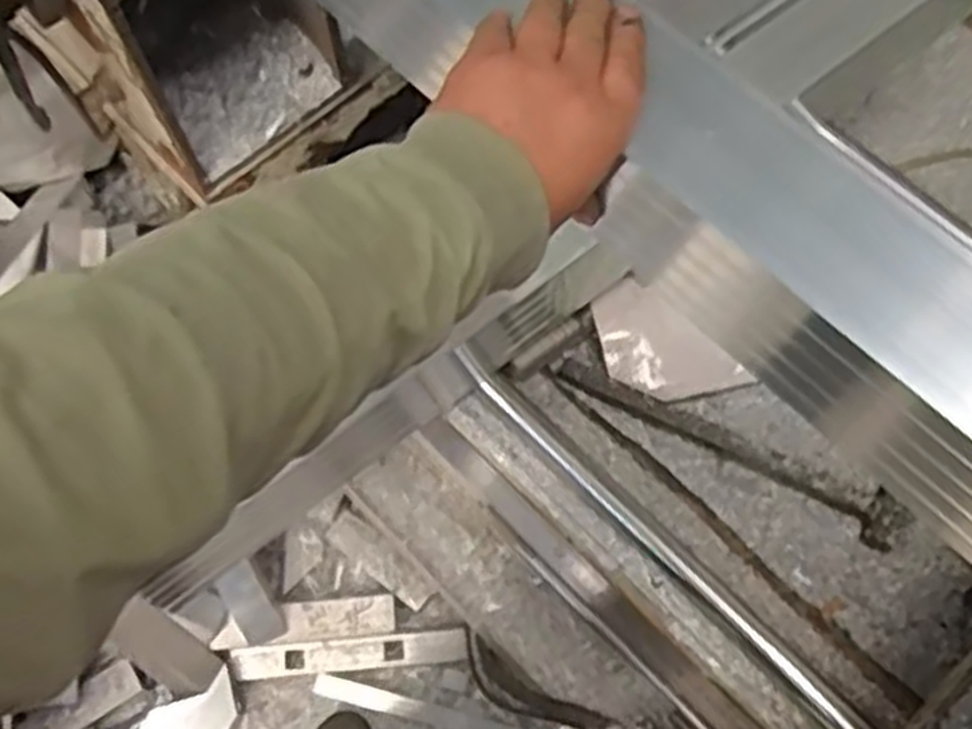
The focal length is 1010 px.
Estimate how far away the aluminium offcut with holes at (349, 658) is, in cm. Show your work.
Opposite edges: (230, 666), (467, 644)
Real span: about 32.2 cm
Apparent span = sqrt((467 - 230)^2 + (666 - 644)^2) = 238 px
Distance = focal length * real span / apparent span = 1010 * 32.2 / 238 = 136.6 cm
